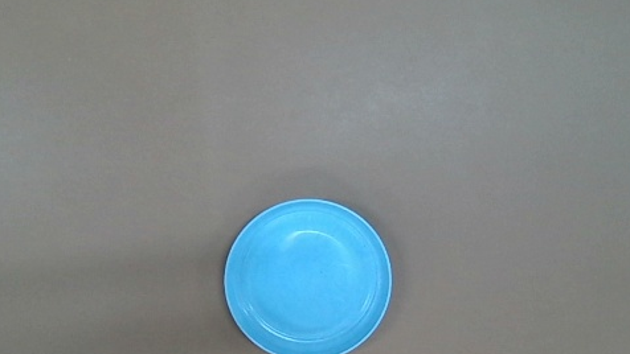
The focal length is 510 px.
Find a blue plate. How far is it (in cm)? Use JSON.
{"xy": [307, 280], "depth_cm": 62.5}
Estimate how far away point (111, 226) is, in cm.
62.5
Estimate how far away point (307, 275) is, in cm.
62.4
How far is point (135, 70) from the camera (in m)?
0.594
